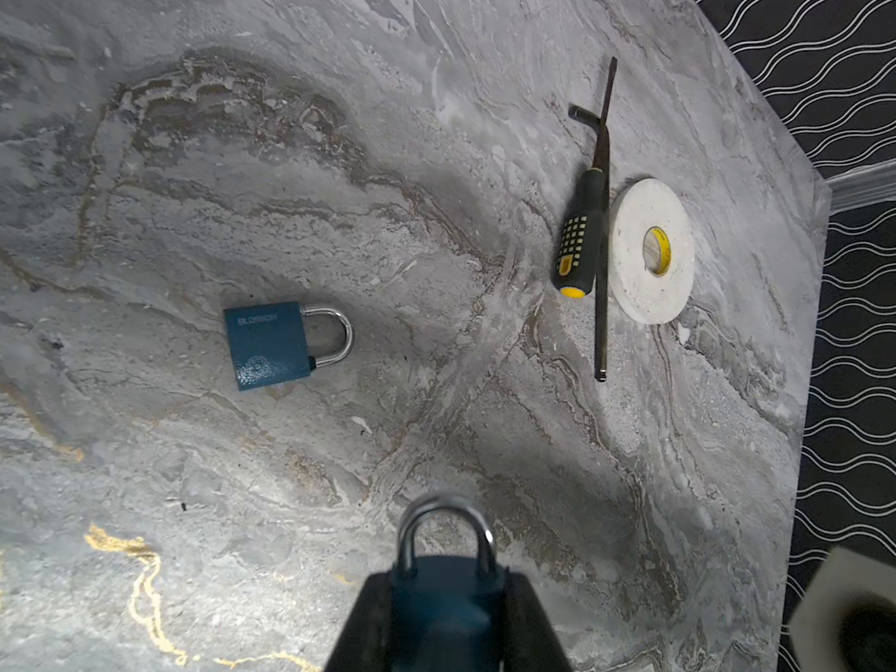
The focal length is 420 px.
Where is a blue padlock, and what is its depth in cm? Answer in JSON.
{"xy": [268, 346], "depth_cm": 20.8}
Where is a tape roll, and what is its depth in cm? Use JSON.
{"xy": [652, 251], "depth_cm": 38.5}
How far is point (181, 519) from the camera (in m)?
0.201
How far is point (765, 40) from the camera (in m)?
0.485
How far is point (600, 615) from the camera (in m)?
0.350
